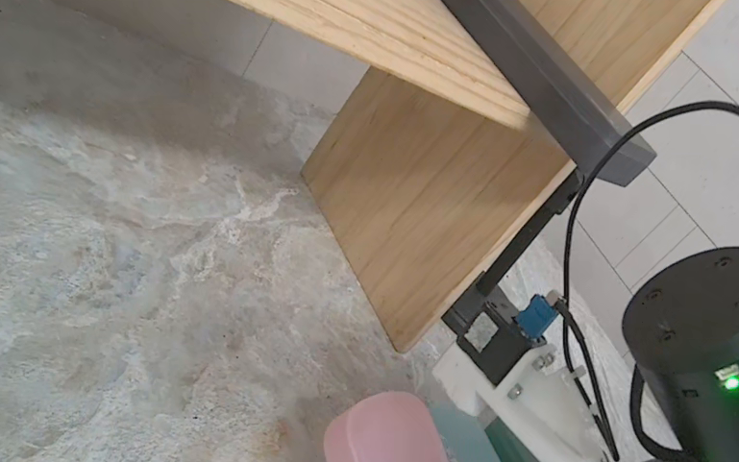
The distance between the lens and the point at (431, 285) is 47.6 cm.
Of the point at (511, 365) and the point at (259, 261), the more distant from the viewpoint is the point at (259, 261).
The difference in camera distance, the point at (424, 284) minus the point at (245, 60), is -17.2 cm.
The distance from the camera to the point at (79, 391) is 32.7 cm.
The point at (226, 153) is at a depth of 53.1 cm.
